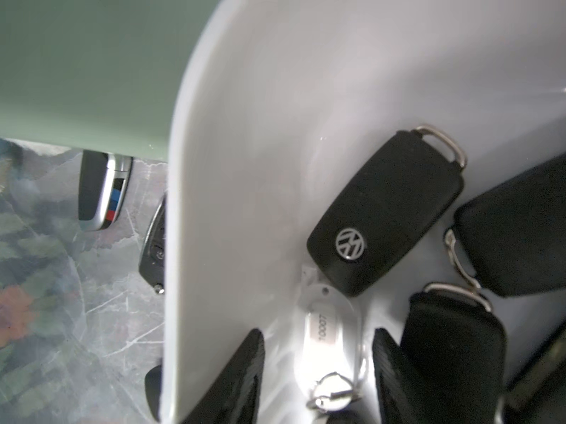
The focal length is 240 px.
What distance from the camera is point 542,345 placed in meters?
0.074

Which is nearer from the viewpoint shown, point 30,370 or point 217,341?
point 217,341

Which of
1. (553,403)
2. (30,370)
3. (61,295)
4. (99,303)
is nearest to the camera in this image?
(553,403)

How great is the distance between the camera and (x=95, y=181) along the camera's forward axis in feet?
0.614

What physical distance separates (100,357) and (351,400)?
0.746 ft

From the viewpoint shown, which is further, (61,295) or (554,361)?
(61,295)

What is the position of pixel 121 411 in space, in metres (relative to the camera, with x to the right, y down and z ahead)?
(-0.132, 0.154, 0.217)

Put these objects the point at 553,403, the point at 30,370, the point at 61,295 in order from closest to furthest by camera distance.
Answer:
the point at 553,403 < the point at 61,295 < the point at 30,370

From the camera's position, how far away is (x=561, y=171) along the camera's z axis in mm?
61

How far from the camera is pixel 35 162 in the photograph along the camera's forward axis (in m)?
0.263

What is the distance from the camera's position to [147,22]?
0.089 m

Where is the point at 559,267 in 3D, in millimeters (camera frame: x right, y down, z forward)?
(84, 16, 63)

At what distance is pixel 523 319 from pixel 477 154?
5.9 centimetres

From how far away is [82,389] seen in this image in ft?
0.814

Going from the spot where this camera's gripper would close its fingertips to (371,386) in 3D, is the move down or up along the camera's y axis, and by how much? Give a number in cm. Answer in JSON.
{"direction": "down", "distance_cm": 2.6}

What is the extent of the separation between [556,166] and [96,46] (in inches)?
5.77

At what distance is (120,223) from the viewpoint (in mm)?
201

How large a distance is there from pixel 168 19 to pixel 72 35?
31 mm

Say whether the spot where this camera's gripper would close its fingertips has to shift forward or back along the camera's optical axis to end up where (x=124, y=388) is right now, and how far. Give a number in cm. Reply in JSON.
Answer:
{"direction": "forward", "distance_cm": 11.8}

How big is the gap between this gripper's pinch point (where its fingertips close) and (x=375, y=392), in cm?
4.4

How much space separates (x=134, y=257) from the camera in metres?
0.195

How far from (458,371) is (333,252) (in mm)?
56

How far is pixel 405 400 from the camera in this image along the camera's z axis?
0.060 m

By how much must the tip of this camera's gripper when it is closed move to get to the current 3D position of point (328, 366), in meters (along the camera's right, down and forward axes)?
(0.009, 0.016, 0.010)

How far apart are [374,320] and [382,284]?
1.7 cm

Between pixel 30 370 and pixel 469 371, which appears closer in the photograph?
pixel 469 371

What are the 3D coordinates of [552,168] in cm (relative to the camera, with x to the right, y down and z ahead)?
(8.1, -1.2, 6.2)
